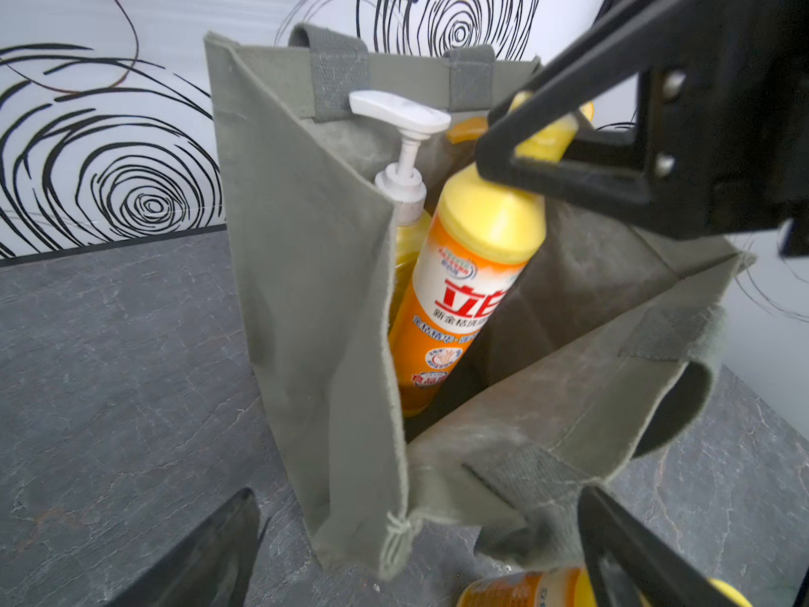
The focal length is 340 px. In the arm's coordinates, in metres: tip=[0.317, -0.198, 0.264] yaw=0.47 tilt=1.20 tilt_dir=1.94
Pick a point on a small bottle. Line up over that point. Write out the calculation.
Small bottle: at (418, 121)
Spot straight below the gripper: (344, 580)
Error right in the image ≈ -0.004 m
Error up in the image ≈ 0.168 m
Image right, in the arm's axes = (cos(yaw), sin(yaw)) = (cos(0.47), sin(0.47)) = (0.892, 0.453)
Image up, in the arm's axes = (-sin(yaw), cos(yaw)) = (-0.453, 0.892)
Move = error right · image right + error up · image up = -0.004 · (0.892, 0.453) + 0.168 · (-0.453, 0.892) = (-0.080, 0.148) m
Goal = tip + move = (0.317, -0.198) + (-0.080, 0.148) = (0.237, -0.050) m
Distance to move = √((-0.080)² + 0.148²) = 0.168 m
Lined up already (within 0.02 m)? 0.168 ≥ 0.02, so no
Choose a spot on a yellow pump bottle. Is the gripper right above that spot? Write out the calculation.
Yellow pump bottle: at (486, 234)
Spot straight below the gripper: (344, 580)
Error right in the image ≈ 0.028 m
Error up in the image ≈ 0.095 m
Image right, in the arm's axes = (cos(yaw), sin(yaw)) = (cos(0.47), sin(0.47)) = (0.892, 0.453)
Image up, in the arm's axes = (-sin(yaw), cos(yaw)) = (-0.453, 0.892)
Move = error right · image right + error up · image up = 0.028 · (0.892, 0.453) + 0.095 · (-0.453, 0.892) = (-0.018, 0.097) m
Goal = tip + move = (0.317, -0.198) + (-0.018, 0.097) = (0.299, -0.101) m
Distance to move = √((-0.018)² + 0.097²) = 0.099 m
Lined up (within 0.02 m)? 0.099 ≥ 0.02, so no
